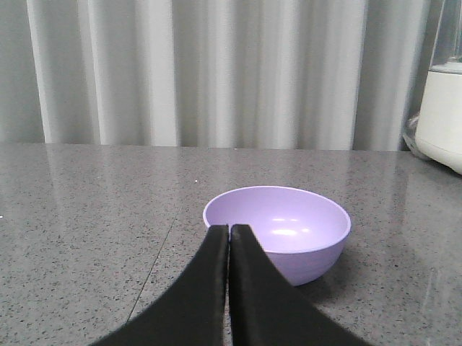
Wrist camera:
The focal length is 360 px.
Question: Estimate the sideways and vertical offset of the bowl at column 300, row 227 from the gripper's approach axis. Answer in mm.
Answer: You'd move 75 millimetres to the right and 127 millimetres down.

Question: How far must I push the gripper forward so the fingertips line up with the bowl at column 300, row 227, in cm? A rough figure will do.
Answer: Estimated 22 centimetres.

